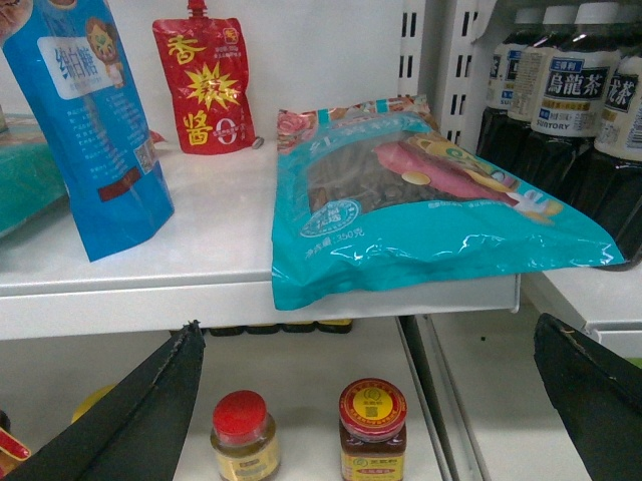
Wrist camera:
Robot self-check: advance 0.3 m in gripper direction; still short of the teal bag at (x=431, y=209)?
Nope
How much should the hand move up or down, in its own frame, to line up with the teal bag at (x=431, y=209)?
0.036 m down
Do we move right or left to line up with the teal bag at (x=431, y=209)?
right
